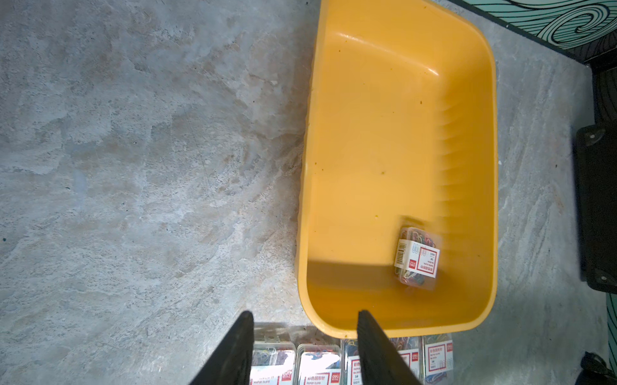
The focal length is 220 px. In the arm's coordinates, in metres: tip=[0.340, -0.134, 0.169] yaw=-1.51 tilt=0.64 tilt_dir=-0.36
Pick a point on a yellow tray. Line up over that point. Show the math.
Yellow tray: at (399, 159)
Spot straight below the gripper: (263, 260)
Error right in the image ≈ 0.190 m
Error up in the image ≈ 0.123 m
Image right, in the arm's axes = (cos(yaw), sin(yaw)) = (cos(-1.51), sin(-1.51)) = (0.061, -0.998)
Image up, in the arm's axes = (-sin(yaw), cos(yaw)) = (0.998, 0.061)
Move = error right × image right + error up × image up = 0.190 × (0.061, -0.998) + 0.123 × (0.998, 0.061) = (0.134, -0.182) m
Target = tip + move = (0.340, -0.134) + (0.134, -0.182) = (0.474, -0.316) m
Length of the move = √(0.134² + (-0.182)²) = 0.226 m
Lined up before moving (within 0.02 m)? 0.226 ≥ 0.02, so no
